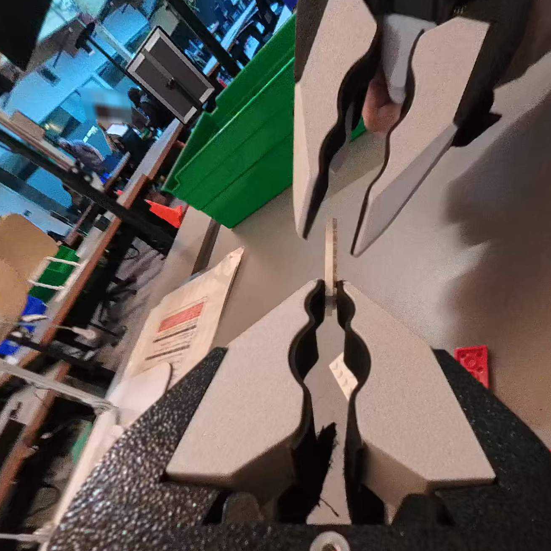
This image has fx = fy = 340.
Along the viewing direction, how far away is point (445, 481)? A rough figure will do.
2 in

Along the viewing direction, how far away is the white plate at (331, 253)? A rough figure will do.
6 in

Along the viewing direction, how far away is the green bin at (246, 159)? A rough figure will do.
17 in

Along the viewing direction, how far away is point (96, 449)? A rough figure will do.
17 in

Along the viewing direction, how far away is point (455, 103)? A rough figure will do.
5 in

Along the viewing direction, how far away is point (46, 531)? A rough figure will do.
14 in

